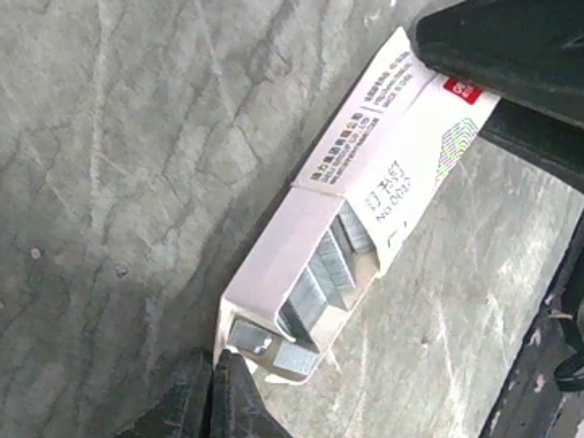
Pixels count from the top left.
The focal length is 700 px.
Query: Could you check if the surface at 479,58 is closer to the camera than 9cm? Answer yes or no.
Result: No.
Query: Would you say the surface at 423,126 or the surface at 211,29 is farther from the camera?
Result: surface at 423,126
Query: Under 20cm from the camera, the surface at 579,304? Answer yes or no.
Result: No.
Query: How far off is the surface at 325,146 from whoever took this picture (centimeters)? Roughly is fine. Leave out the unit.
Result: 16
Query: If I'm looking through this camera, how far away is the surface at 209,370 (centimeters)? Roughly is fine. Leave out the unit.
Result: 13
